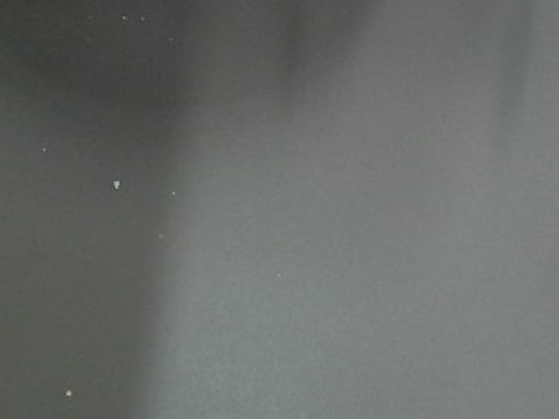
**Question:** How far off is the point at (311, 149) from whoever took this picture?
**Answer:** About 31.0 cm.

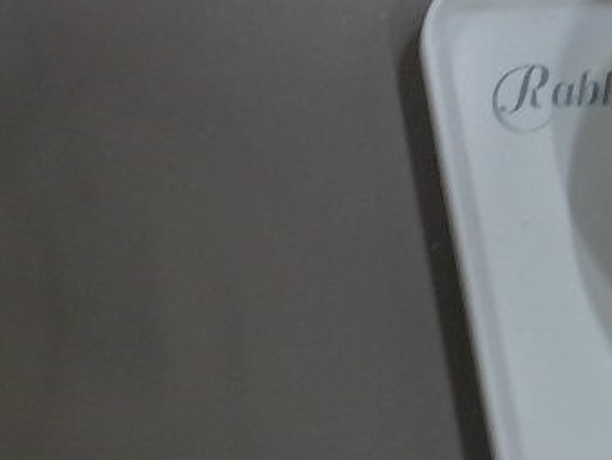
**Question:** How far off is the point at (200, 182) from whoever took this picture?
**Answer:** About 29.0 cm.

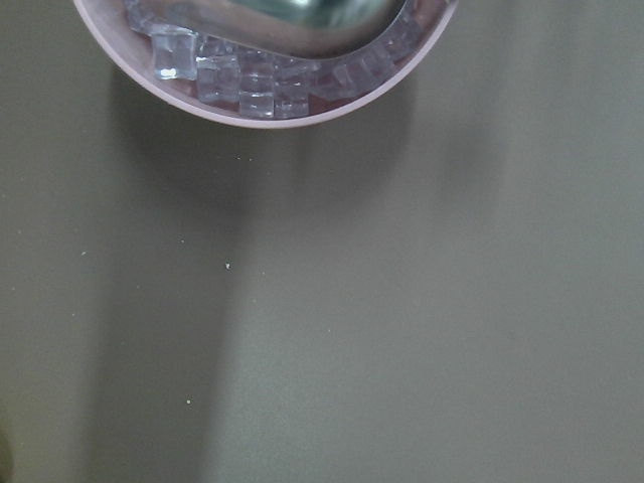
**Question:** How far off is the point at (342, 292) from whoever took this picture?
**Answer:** About 32.5 cm.

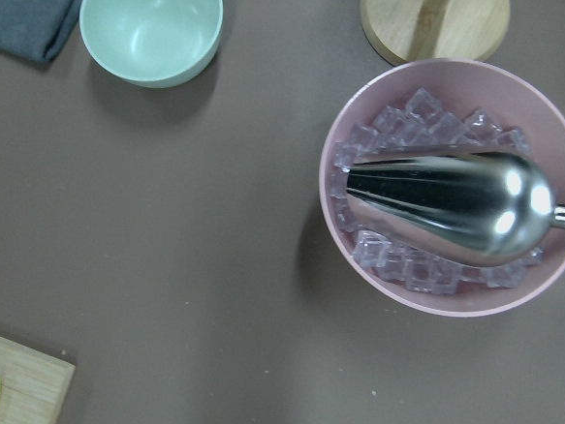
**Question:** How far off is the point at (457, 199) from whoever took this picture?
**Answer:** About 31.6 cm.

